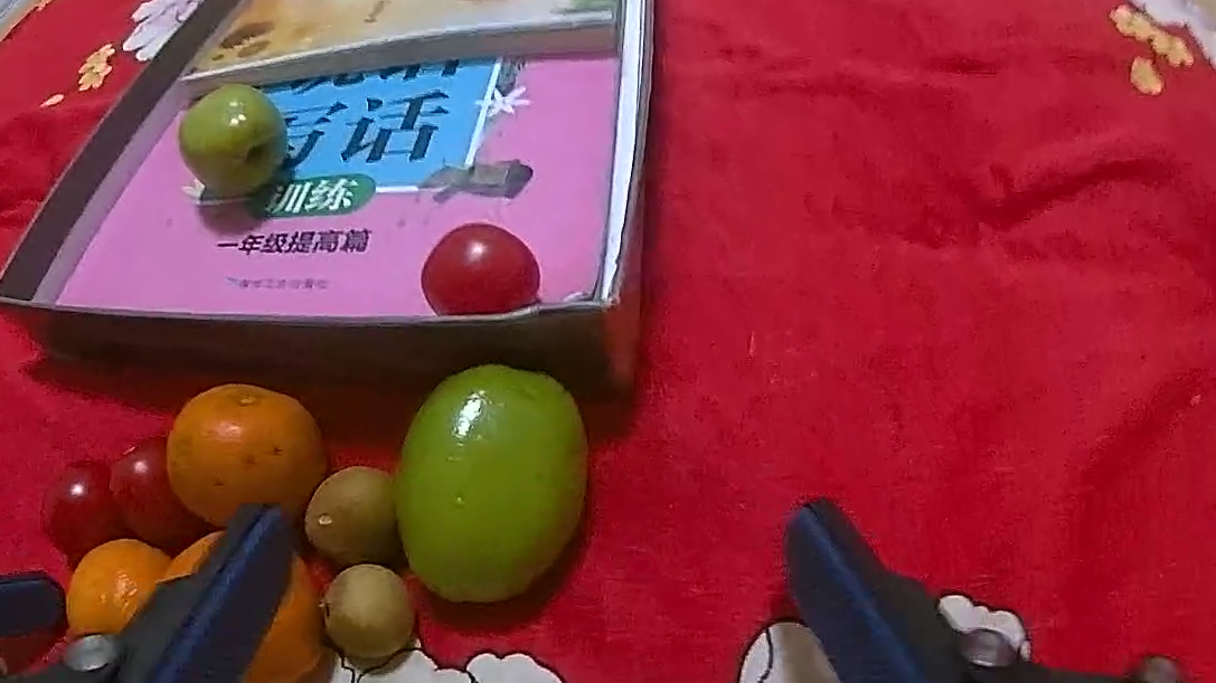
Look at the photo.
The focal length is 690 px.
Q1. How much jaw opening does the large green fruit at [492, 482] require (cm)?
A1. I'd say 4.4 centimetres.

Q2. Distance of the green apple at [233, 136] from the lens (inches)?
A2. That's 8.5 inches.

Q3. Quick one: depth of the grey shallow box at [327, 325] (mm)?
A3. 158 millimetres from the camera.

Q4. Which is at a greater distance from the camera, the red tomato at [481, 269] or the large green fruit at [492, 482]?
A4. My answer is the red tomato.

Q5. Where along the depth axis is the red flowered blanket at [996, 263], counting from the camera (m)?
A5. I'd estimate 0.173 metres.

